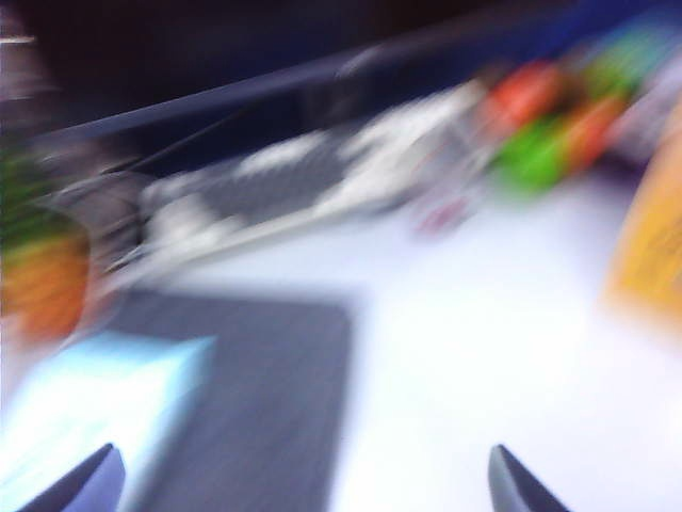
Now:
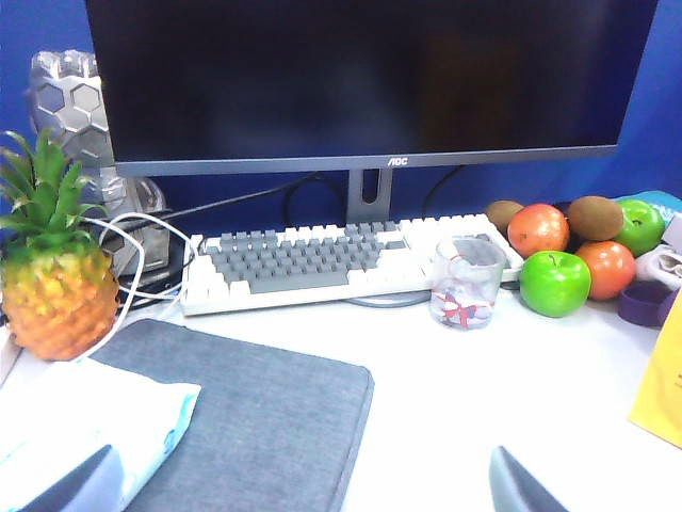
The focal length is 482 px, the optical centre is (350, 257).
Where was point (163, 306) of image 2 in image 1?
[140, 263]
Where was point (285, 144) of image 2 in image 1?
[219, 74]
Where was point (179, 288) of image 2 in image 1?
[149, 242]
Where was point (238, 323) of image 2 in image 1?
[217, 268]
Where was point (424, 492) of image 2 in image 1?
[415, 405]
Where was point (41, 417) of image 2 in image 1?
[46, 415]
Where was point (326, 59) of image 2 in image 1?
out of view
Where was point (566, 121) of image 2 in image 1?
out of view
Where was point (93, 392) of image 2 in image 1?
[88, 379]
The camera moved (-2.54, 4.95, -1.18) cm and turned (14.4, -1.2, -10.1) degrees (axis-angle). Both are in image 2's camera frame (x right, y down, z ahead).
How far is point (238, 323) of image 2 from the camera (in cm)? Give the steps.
Same point in image 1: (217, 268)
Lens distortion: small
With the camera's turn undone = (217, 268) rotated by (-14.4, 1.2, 10.1) degrees = (213, 368)
Disparity in y = 368 - 323 = 45 px
Pixels from centre = 368 - 257 = 111 px
Depth = (focal length × move down - pixels from centre × move ahead) / disparity = (482 × 4.95 - 111 × (-1.18)) / 45 = (2385.9 - (-130.98)) / 45 = 2516.88 / 45 = 55.9 cm
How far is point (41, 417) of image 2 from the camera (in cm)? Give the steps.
Same point in image 1: (46, 415)
Lens distortion: small
With the camera's turn undone = (46, 415) rotated by (-14.4, 1.2, 10.1) degrees = (-8, 496)
Disparity in y = 496 - 417 = 79 px
Pixels from centre = 496 - 257 = 239 px
Depth = (focal length × move down - pixels from centre × move ahead) / disparity = (482 × 4.95 - 239 × (-1.18)) / 79 = (2385.9 - (-282.02)) / 79 = 2667.92 / 79 = 33.8 cm
